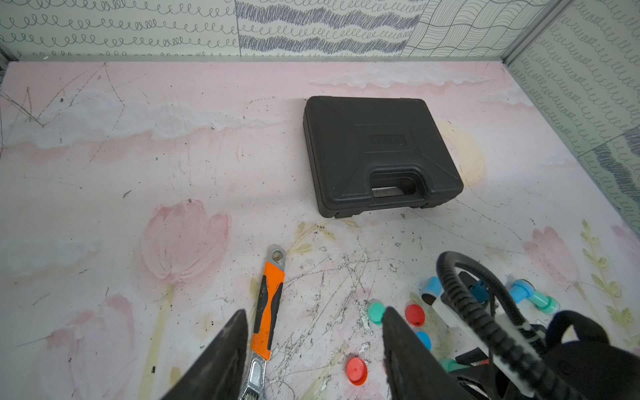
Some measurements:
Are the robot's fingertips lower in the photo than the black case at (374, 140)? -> Yes.
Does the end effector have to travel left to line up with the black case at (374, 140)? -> no
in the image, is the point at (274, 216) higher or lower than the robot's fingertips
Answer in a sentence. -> In the image, the point at (274, 216) appears higher than the robot's fingertips.
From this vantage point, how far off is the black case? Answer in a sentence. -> From the lens, the black case is about 353 millimeters away.
